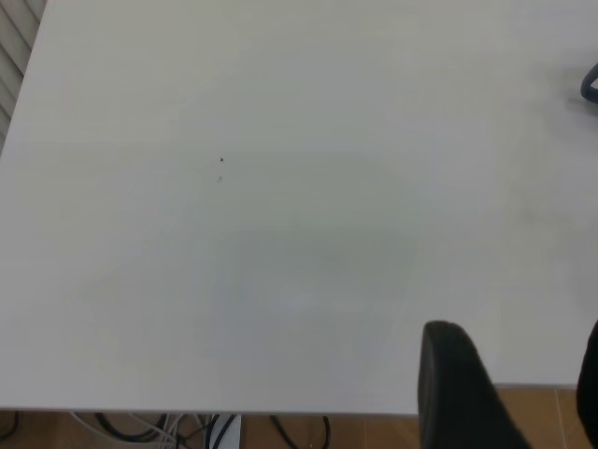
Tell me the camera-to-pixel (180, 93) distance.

23.2 inches.

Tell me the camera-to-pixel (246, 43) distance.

24.2 inches.

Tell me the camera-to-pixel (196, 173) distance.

21.5 inches.

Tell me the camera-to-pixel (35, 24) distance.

26.9 inches.

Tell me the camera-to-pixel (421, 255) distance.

19.8 inches.

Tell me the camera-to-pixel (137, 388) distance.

18.1 inches.

